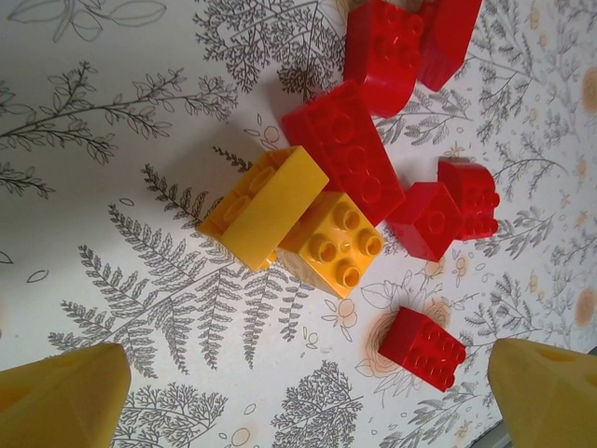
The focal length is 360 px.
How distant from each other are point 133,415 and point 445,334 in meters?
0.167

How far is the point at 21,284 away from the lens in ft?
0.407

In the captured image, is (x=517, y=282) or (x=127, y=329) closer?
(x=127, y=329)

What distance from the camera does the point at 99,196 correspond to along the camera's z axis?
0.133m

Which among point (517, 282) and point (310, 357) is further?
point (517, 282)

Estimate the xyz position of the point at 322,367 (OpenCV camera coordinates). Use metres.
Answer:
(0.011, 0.076, 0.194)

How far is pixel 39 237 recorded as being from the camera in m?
0.125

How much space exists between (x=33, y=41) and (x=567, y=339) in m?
0.439

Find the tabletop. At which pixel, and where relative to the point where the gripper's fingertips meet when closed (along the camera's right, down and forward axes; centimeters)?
(112,186), offset (-7.3, -4.9, 4.1)

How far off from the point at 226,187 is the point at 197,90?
0.041 metres

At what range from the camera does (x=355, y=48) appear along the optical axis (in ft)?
0.573

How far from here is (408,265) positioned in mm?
220

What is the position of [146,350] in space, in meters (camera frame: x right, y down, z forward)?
(-0.063, 0.051, 0.147)

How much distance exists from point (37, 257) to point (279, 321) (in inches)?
4.06

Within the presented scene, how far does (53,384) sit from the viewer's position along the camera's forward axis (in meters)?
0.070

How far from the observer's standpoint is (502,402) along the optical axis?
89 mm

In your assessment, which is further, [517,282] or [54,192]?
[517,282]

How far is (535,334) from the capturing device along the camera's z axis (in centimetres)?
30.8
